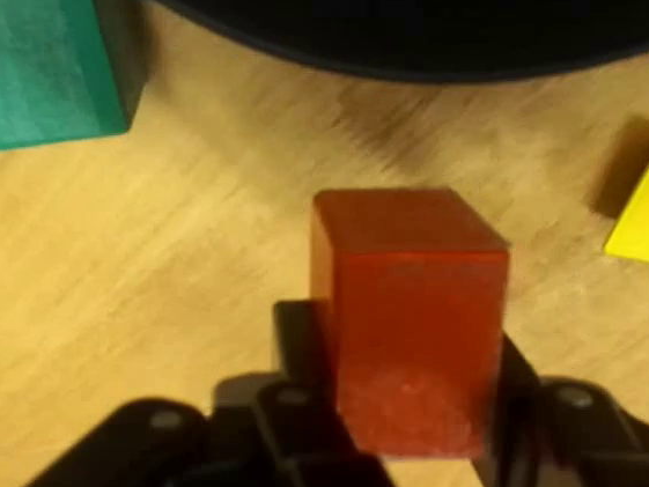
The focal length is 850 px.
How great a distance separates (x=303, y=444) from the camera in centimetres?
11.3

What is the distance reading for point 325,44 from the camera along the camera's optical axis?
145mm

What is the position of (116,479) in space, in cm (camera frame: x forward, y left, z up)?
(10.1, 2.6, -2.9)

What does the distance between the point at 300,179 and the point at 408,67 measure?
0.091m

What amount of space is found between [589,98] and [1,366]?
19.4cm

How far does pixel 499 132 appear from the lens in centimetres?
22.5

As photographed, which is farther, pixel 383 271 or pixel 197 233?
pixel 197 233

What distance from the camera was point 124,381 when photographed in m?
0.274

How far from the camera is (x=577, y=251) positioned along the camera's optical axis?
0.810ft

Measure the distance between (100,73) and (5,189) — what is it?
6.7cm

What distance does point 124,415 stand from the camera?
116mm

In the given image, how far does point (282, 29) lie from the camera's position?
14.5 centimetres

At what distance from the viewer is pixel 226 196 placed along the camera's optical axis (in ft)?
0.767

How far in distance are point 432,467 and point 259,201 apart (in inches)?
4.90

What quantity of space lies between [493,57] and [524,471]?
2.65 inches

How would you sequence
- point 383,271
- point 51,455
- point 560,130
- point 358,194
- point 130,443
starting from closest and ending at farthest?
1. point 130,443
2. point 383,271
3. point 358,194
4. point 560,130
5. point 51,455

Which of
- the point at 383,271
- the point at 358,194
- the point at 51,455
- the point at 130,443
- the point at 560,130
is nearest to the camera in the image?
the point at 130,443

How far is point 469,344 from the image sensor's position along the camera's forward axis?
0.455ft

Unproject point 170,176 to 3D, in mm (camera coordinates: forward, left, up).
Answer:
(229, 42, 18)

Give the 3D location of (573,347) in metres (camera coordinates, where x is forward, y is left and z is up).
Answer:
(0.268, -0.076, -0.032)

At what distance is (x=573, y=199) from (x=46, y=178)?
0.469 ft

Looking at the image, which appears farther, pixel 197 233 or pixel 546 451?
pixel 197 233

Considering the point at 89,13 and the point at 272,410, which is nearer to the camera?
the point at 272,410
